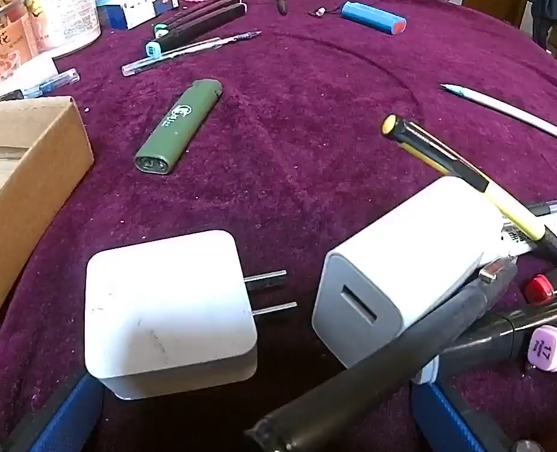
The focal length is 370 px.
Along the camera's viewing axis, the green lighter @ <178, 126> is 0.180 metres out.
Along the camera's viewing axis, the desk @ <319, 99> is 0.225 metres out.
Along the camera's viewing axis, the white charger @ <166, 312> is 0.098 metres out.
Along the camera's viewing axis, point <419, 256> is 0.088 metres out.
